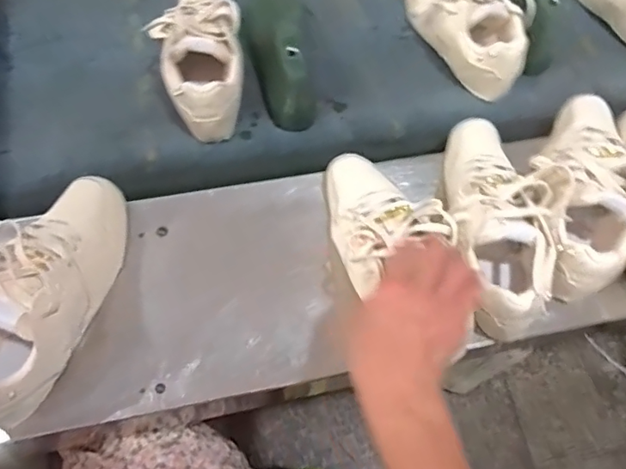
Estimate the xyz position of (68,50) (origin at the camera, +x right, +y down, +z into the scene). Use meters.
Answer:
(-0.347, -0.263, 0.762)

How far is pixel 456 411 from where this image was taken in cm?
133.2

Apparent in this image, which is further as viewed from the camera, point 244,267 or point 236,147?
point 236,147

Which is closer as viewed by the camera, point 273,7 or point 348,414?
point 273,7

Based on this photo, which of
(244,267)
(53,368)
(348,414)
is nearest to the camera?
(53,368)

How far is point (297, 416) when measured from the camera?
1.262 metres

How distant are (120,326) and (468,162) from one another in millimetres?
417

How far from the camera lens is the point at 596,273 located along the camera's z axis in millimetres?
503

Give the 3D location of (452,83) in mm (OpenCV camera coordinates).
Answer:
(204, -219, 739)

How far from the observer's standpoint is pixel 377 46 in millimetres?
782

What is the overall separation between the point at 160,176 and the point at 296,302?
0.863ft

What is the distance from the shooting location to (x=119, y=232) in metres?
0.585

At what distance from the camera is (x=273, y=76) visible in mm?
652

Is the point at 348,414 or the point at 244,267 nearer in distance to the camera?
the point at 244,267

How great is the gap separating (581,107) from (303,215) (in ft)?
1.196

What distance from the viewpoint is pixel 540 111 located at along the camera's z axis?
72.3cm

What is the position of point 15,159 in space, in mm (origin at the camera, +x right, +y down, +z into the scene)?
(-378, -96, 683)

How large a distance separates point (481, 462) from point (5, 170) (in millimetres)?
1177

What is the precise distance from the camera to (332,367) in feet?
1.682

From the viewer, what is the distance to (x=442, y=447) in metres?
0.330

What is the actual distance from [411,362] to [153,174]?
1.483 feet

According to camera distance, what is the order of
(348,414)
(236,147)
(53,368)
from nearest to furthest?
(53,368) → (236,147) → (348,414)

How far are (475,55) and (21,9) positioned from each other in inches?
25.70
